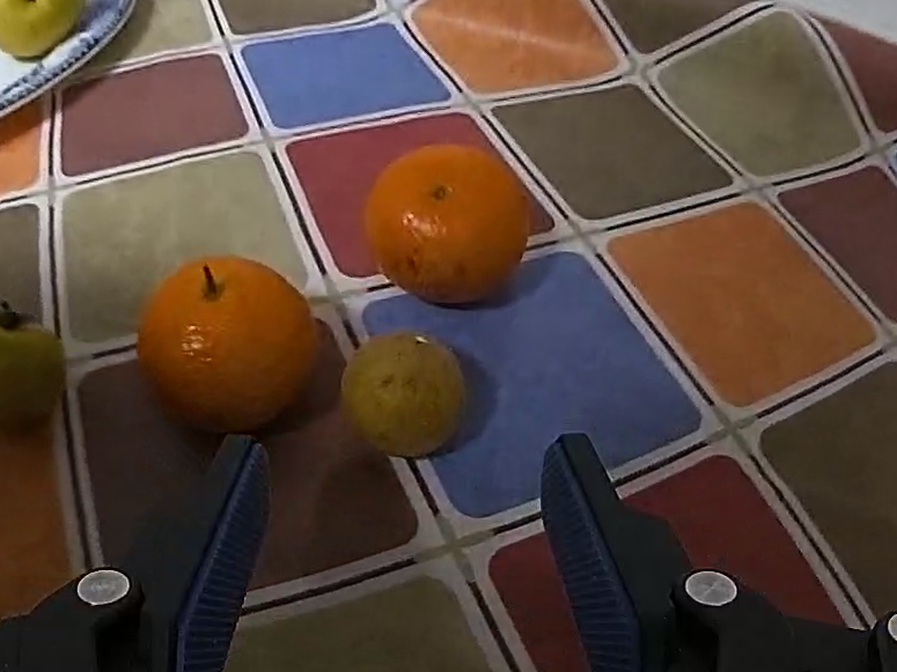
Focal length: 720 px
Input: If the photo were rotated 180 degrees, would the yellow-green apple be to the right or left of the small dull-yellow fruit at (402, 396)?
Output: right
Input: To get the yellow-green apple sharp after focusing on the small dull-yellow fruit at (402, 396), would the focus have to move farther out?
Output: yes
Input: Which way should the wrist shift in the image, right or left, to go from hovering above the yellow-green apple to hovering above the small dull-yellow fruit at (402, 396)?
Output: right
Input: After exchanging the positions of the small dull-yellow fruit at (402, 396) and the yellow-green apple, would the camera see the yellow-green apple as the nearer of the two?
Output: yes
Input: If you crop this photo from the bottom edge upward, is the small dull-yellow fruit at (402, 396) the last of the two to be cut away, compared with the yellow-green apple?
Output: no
